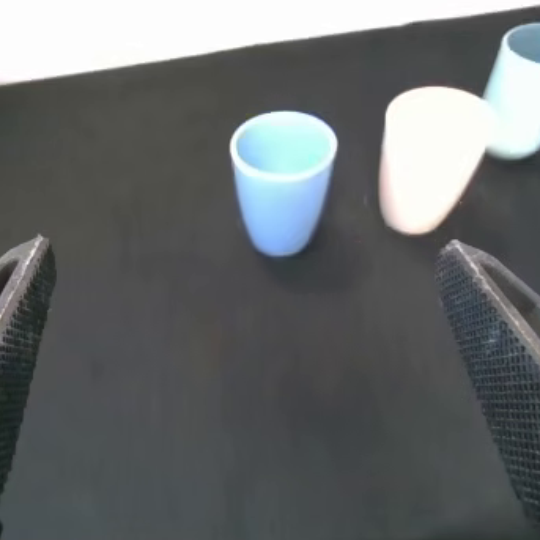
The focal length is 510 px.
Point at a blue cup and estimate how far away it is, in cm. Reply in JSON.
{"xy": [282, 180], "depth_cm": 35.9}
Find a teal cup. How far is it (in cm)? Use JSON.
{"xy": [536, 87], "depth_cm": 41.5}
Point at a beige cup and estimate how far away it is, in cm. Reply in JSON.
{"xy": [429, 159], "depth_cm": 38.5}
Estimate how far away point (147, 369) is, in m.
0.39
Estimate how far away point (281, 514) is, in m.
0.32
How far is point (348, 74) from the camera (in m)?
0.60
